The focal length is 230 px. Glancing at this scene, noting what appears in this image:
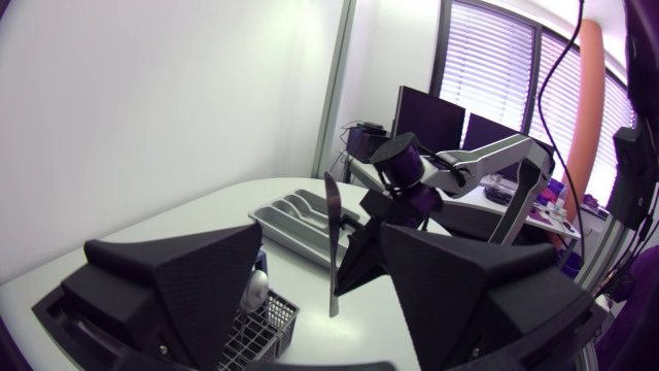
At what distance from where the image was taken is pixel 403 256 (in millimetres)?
83

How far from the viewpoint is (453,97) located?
78.13 inches

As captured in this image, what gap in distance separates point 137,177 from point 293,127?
2.811ft

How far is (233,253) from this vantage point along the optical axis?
74mm

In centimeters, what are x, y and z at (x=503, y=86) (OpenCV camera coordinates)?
(188.0, -84.2, 173.9)

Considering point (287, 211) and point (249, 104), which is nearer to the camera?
point (287, 211)

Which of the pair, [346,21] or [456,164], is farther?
[346,21]

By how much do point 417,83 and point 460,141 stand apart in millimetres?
780

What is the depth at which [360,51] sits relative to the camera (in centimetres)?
183.5

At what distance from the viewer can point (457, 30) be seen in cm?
178.4

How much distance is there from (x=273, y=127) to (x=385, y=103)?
1417 mm

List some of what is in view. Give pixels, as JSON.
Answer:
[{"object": "knife", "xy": [334, 237]}]

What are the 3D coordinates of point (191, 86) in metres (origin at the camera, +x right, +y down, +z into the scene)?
(-0.413, -0.263, 0.635)

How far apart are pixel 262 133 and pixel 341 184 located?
0.448 m

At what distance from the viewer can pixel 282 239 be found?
0.609 meters

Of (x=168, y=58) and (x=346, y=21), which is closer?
(x=168, y=58)

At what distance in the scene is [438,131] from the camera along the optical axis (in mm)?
1409

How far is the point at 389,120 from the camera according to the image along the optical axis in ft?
7.088
